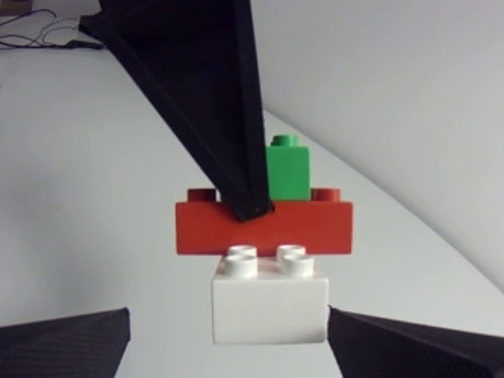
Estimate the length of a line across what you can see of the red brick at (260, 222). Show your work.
Physical size ~ 6.3 cm
Endpoints: (176, 221), (351, 225)
Size in pixels = sqrt((351 - 176)**2 + (225 - 221)**2) = 175 px
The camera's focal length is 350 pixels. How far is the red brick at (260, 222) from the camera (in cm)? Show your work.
Depth = focal length * physical size / size in pixels = 350 * 6.3 / 175 = 12.6 cm
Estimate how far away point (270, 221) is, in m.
0.119
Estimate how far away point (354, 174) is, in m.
0.666
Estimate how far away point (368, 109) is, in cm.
63.3
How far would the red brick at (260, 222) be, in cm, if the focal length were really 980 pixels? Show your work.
Depth = focal length * physical size / size in pixels = 980 * 6.3 / 175 = 35.3 cm
